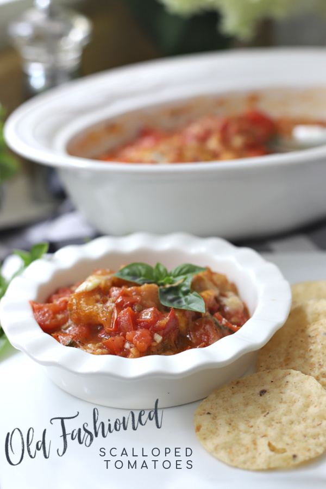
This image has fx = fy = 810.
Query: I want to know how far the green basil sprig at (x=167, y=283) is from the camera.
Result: about 15.6in
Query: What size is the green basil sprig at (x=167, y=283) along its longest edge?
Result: about 1.7in
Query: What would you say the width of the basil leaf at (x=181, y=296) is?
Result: about 0.6in
